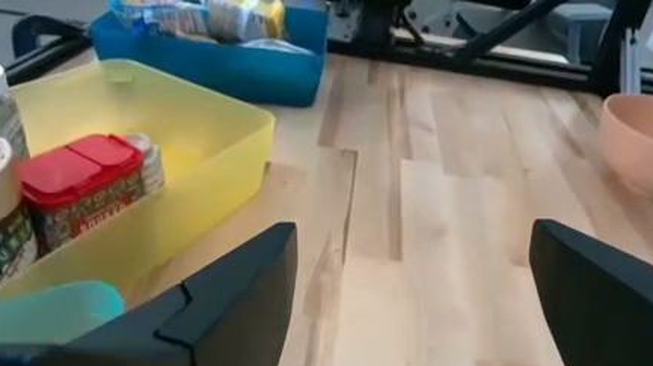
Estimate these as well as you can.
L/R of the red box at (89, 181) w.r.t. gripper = left
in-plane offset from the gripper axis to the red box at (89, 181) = left by 0.167 m; down by 0.050 m
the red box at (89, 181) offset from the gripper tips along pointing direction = 0.151 m
